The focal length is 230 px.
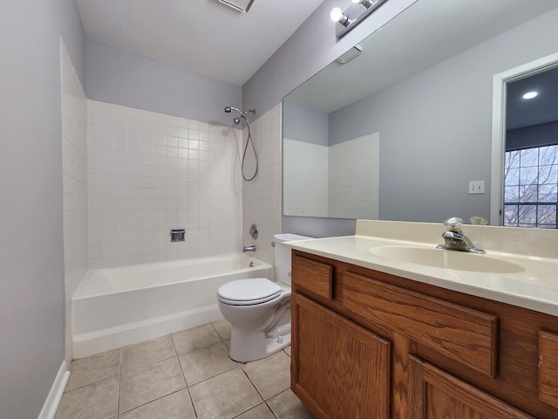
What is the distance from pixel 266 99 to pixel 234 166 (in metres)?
0.81

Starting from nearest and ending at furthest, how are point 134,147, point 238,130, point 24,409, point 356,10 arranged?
point 24,409
point 356,10
point 134,147
point 238,130

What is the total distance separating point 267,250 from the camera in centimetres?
222

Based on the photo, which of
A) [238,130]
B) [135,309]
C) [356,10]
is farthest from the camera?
[238,130]

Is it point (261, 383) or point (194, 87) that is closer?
point (261, 383)

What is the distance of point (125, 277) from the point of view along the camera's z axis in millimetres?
2037

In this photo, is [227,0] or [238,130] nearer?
[227,0]

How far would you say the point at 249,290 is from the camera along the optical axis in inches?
56.4

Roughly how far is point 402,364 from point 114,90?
274 cm

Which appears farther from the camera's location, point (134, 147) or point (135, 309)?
point (134, 147)

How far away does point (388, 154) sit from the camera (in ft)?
4.24

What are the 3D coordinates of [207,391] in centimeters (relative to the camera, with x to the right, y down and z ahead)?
(-36, 93, 117)

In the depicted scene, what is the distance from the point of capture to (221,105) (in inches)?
100

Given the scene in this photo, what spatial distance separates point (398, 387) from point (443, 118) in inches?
43.4

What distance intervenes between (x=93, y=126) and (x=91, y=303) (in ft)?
4.82

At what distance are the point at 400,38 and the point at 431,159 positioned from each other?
67 cm

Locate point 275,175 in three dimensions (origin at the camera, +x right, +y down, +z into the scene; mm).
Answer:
(-28, -308, 2098)

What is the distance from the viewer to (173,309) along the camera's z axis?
1762mm

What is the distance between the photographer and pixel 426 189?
3.64 feet

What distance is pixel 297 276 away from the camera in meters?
1.01

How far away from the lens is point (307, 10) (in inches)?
65.2

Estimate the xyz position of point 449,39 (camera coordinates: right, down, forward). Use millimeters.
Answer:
(777, -773, 1041)

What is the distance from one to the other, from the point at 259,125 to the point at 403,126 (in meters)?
1.47
